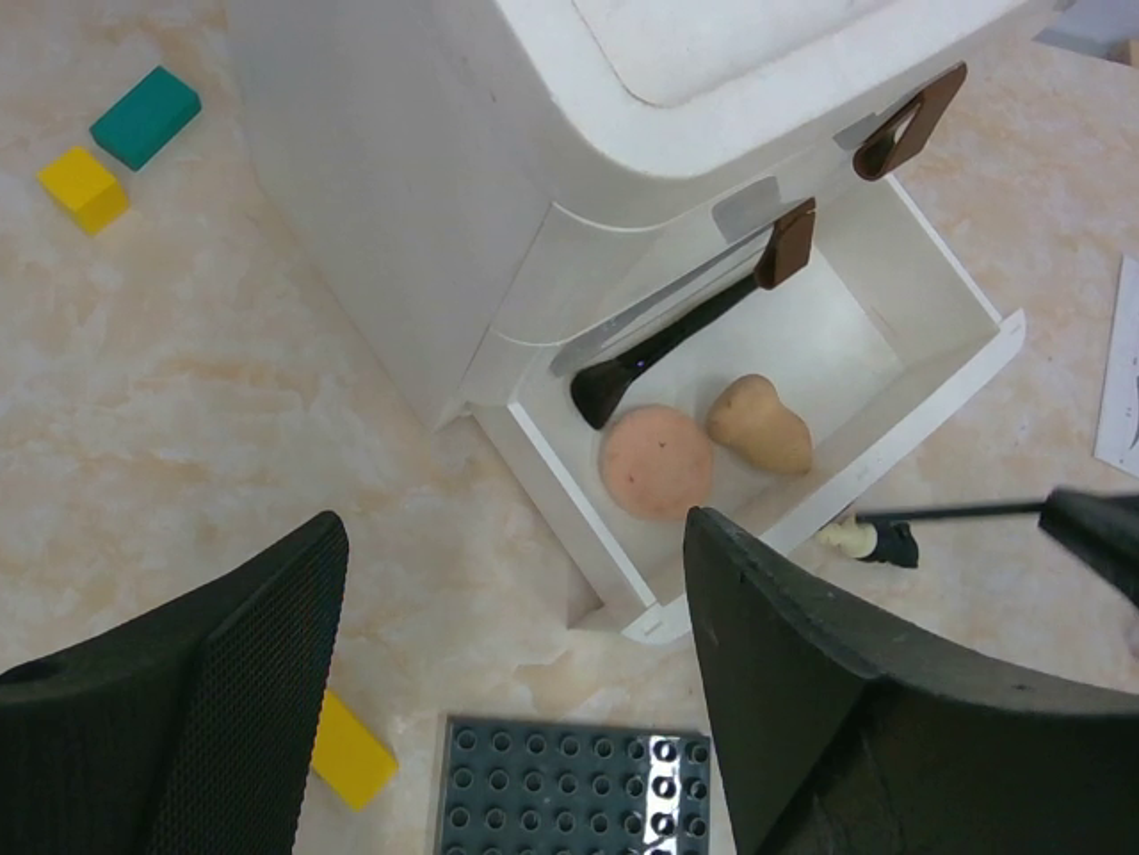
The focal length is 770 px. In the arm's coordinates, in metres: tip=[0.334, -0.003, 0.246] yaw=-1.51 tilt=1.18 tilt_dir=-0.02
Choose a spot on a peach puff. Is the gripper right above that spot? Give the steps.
Peach puff: at (657, 460)
Going straight down, the gripper lands at: (413, 607)
Offset right in the image ≈ 0.114 m
Offset up in the image ≈ 0.071 m
Image right, in the arm's axes = (cos(yaw), sin(yaw)) = (cos(-1.51), sin(-1.51)) = (0.061, -0.998)
Image up, in the arm's axes = (-sin(yaw), cos(yaw)) = (0.998, 0.061)
Move = offset right × image right + offset up × image up = 0.114 × (0.061, -0.998) + 0.071 × (0.998, 0.061) = (0.078, -0.109) m
New position = tip + move = (0.334, -0.003) + (0.078, -0.109) = (0.412, -0.112) m
Distance to move = √(0.078² + (-0.109)²) = 0.134 m
Lined up (within 0.02 m)? 0.134 ≥ 0.02, so no
